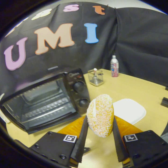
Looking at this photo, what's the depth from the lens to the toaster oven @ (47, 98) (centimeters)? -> The distance between the lens and the toaster oven @ (47, 98) is 37.6 cm.
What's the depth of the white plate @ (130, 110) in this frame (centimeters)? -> The depth of the white plate @ (130, 110) is 23.3 cm.
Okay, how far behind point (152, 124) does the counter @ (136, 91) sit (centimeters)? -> Taking point (152, 124) as the reference, the counter @ (136, 91) is farther away by 21.1 cm.
